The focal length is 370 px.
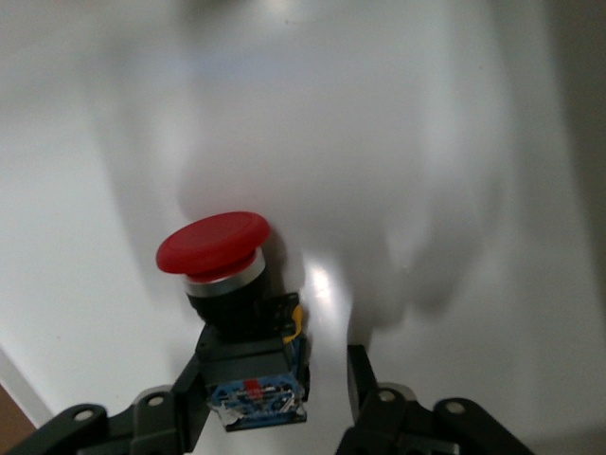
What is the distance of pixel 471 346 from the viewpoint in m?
0.155

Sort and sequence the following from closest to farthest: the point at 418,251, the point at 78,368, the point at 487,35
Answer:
1. the point at 487,35
2. the point at 418,251
3. the point at 78,368

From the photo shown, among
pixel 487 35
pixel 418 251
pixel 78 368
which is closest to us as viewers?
pixel 487 35

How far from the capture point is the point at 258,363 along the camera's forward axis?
12.8 centimetres

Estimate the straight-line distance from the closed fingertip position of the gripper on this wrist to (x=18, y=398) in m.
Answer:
0.123

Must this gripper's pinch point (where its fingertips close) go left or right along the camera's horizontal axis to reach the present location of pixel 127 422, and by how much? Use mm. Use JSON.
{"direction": "left", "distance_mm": 43}

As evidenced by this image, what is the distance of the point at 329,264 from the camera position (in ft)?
0.475

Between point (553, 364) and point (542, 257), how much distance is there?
5.2cm

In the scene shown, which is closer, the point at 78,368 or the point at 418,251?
the point at 418,251

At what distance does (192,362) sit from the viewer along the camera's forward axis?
0.139m

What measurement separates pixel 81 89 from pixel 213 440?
0.167 meters

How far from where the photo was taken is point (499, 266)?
0.143m

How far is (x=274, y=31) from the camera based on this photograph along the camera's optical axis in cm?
11.9

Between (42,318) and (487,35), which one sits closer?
(487,35)

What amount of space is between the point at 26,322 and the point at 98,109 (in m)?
0.101

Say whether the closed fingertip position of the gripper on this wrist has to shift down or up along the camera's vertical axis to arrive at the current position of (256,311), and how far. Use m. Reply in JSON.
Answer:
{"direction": "up", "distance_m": 0.032}

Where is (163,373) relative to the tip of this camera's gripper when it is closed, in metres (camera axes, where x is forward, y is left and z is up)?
(0.002, 0.054, -0.006)

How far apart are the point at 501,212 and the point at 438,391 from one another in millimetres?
86

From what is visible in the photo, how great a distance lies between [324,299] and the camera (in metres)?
0.150

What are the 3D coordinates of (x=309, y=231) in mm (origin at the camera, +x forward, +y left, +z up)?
(141, -2, -1)

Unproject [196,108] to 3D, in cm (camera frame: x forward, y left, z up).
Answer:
(12.7, 3.8, 4.2)

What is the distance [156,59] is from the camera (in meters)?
0.123

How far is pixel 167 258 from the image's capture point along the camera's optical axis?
0.114 metres

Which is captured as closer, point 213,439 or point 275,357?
point 275,357

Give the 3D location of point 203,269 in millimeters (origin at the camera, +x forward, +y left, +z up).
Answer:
(111, 31, -12)

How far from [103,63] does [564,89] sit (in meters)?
0.156

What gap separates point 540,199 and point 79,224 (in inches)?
6.92
